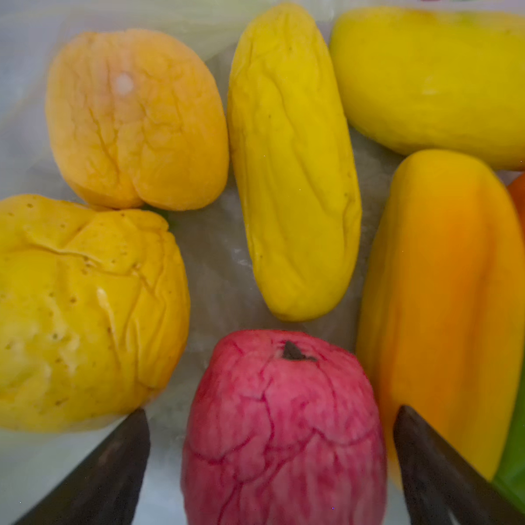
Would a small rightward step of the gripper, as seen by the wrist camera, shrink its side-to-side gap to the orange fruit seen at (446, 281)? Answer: yes
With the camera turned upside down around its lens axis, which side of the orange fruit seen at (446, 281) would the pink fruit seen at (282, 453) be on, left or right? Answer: right
